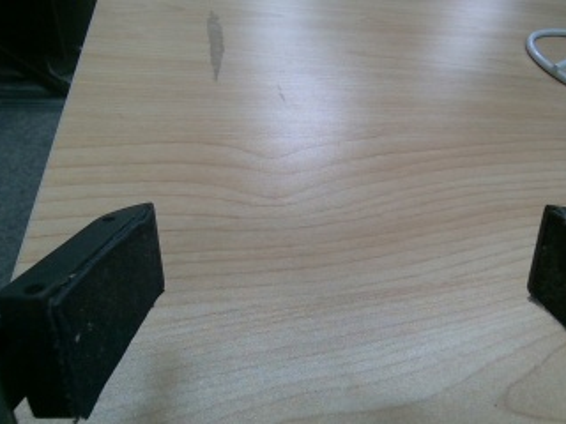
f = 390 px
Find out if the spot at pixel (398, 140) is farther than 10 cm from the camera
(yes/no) Yes
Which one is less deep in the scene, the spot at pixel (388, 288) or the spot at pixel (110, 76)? The spot at pixel (388, 288)
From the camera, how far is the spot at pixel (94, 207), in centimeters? Approx. 14.9 cm
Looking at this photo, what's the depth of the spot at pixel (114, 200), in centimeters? Approx. 15.2 cm
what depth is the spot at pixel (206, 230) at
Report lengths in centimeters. Approx. 14.7 cm
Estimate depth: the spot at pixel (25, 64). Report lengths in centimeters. Approx. 132.0 cm
